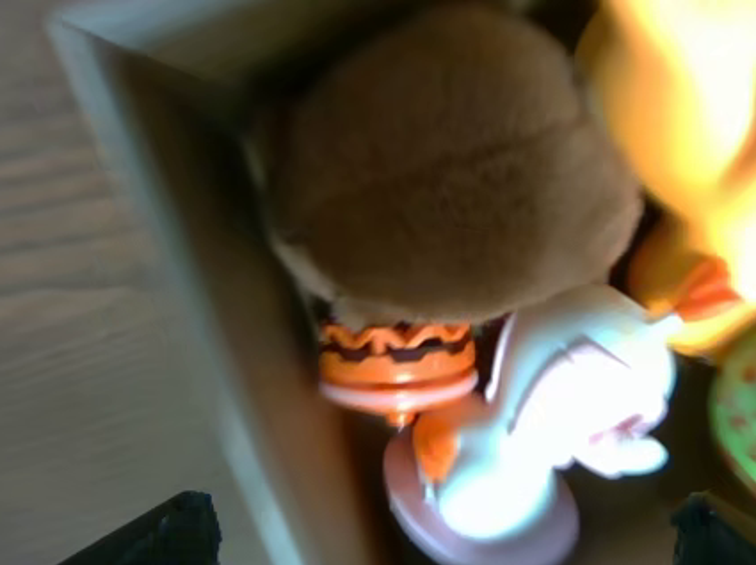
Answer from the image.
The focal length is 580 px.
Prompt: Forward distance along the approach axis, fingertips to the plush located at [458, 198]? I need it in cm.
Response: Around 6.5 centimetres.

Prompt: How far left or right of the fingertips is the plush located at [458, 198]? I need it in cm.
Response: Right by 0.6 centimetres.

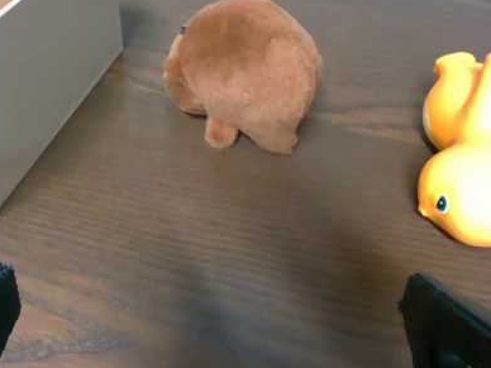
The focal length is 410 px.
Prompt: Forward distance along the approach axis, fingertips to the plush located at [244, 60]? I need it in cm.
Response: Around 17.2 centimetres.

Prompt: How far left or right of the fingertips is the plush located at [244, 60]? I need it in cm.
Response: Right by 2.2 centimetres.

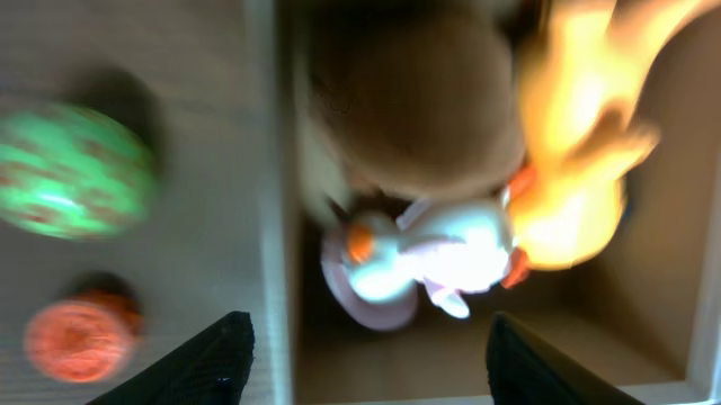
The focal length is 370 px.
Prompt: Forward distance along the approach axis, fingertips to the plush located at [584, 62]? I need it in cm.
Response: Around 8.9 centimetres.

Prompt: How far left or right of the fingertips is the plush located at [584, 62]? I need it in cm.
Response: Right by 9.2 centimetres.

